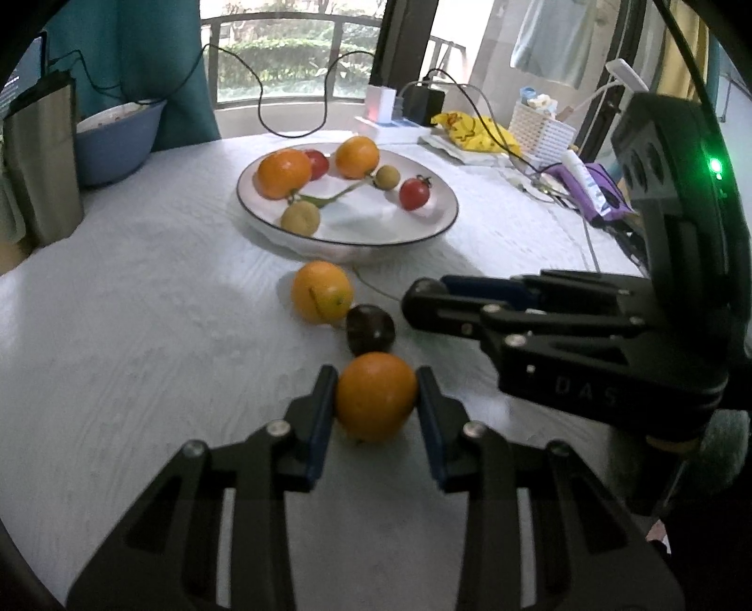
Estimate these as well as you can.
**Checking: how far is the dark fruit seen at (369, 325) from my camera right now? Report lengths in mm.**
approx. 137 mm

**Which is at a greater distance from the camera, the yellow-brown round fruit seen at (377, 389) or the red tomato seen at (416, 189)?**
the red tomato

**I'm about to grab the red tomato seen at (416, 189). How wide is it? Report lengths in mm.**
approx. 26 mm

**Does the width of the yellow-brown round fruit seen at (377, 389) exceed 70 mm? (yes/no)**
no

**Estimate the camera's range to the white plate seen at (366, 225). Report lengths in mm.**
approx. 213 mm

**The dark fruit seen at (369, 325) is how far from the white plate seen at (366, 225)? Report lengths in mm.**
approx. 103 mm

